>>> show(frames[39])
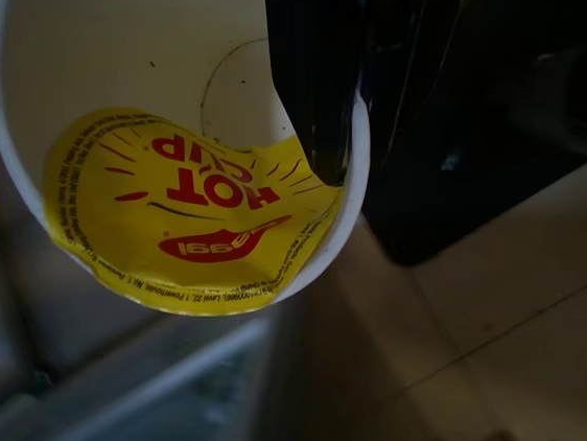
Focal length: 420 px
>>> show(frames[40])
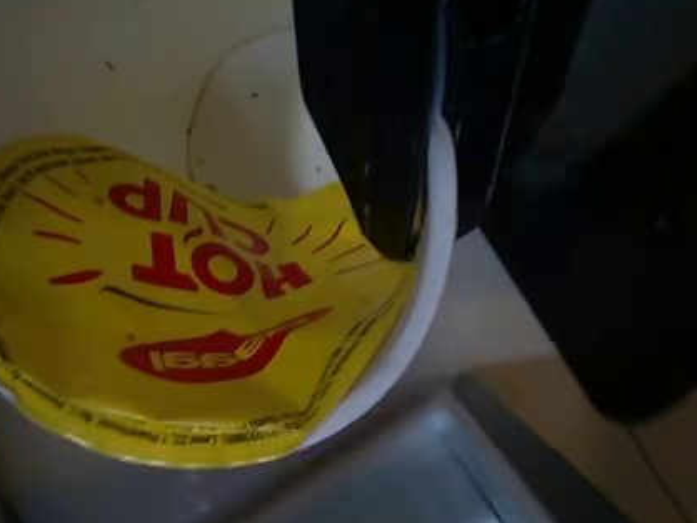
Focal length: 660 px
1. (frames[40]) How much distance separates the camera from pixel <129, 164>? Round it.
15 centimeters
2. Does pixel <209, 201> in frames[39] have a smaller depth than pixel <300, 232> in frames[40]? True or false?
True
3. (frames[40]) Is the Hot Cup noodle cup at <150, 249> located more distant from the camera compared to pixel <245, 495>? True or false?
False
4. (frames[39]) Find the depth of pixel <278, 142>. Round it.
16 centimeters
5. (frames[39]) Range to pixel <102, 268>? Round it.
8 centimeters
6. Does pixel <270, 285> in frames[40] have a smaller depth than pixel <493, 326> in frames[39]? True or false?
True
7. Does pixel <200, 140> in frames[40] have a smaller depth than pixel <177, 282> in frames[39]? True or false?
False
